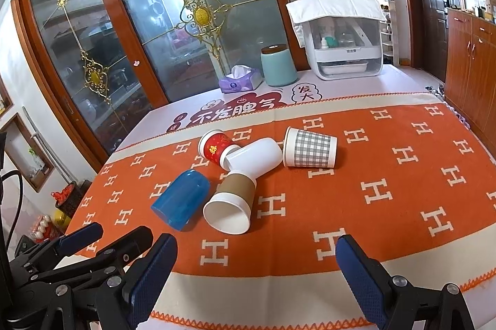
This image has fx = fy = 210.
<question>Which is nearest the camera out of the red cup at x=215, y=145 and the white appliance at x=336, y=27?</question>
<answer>The red cup is closest.</answer>
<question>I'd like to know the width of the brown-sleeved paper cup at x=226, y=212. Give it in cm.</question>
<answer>It measures about 5.9 centimetres.</answer>
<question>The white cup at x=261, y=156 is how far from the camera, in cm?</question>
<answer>Roughly 36.9 centimetres.</answer>
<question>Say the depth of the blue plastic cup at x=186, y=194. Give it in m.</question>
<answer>Roughly 0.353 metres.</answer>
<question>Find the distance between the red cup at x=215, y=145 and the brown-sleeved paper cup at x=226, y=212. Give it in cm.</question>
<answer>15.0 centimetres</answer>
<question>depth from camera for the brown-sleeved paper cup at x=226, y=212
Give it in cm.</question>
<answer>The depth is 32.8 centimetres.</answer>
